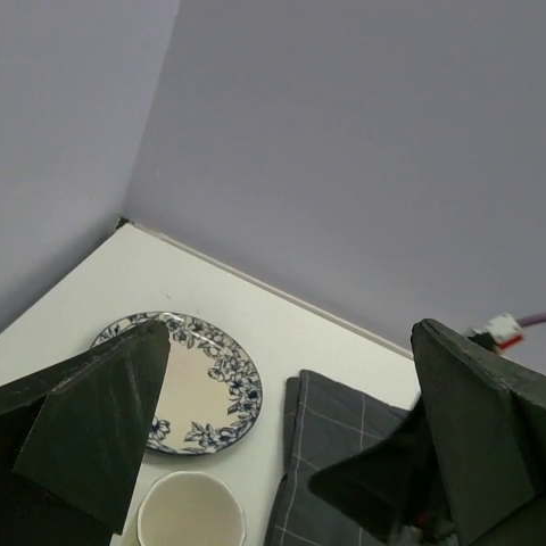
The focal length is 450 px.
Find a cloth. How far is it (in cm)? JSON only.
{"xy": [328, 445], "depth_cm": 57.8}
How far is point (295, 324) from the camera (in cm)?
76.6
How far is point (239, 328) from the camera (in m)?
0.694
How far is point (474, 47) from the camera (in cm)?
60.7
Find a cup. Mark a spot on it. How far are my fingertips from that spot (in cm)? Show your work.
Where the fingertips would meet: at (290, 328), depth ≈ 14.9 cm
Cup: at (191, 511), depth ≈ 35.7 cm
Ahead = object depth − fingertip depth = 35.7 − 14.9 = 20.8 cm
Right of the fingertips ≈ -8.8 cm
Down from the fingertips ≈ 17.1 cm
Total distance = √(ahead² + right² + down²) = √(20.8² + (-8.8)² + 17.1²) = 28.3 cm
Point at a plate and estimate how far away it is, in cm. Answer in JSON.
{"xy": [185, 386], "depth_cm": 55.2}
